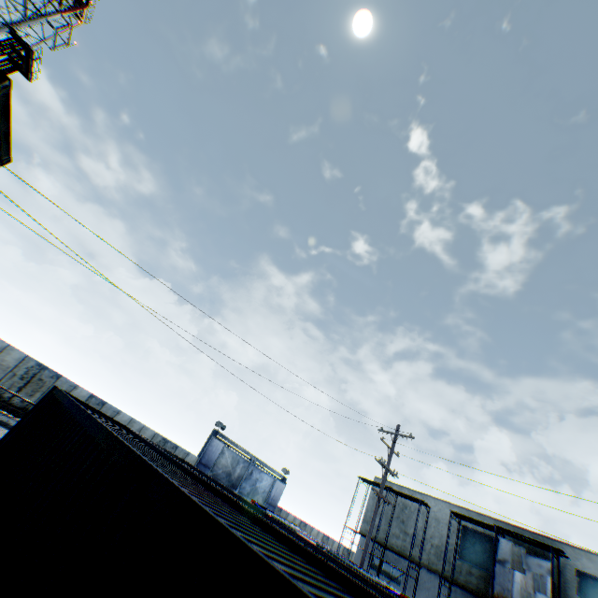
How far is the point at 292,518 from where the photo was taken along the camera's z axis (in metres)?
34.3

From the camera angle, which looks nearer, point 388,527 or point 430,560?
point 430,560

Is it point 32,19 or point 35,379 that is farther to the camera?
point 32,19

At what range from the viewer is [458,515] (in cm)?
2353

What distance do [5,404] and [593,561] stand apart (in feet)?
129

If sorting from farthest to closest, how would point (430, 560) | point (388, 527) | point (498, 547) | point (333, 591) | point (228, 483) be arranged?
point (228, 483)
point (388, 527)
point (430, 560)
point (498, 547)
point (333, 591)

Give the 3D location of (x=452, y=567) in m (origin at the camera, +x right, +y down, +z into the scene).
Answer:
(11.84, 20.69, 23.03)

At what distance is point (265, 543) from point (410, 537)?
30.6m

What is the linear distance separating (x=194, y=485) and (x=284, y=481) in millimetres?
33608

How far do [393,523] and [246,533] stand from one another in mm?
31648

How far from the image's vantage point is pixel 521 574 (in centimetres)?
1895

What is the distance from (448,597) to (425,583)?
7.67ft

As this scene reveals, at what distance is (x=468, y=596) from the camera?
21.6 meters

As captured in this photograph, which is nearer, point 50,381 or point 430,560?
point 50,381

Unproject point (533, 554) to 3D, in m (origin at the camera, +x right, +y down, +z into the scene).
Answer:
(16.53, 17.98, 21.03)

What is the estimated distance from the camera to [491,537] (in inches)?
907

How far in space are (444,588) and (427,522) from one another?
400cm

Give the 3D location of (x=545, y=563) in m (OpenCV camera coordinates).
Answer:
(15.39, 16.56, 18.69)

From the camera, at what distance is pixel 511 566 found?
766 inches

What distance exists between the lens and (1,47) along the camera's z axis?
2819 centimetres

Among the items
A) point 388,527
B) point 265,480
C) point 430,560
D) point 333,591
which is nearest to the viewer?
point 333,591

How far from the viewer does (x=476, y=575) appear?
2200cm

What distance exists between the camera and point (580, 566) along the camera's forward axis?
19469mm
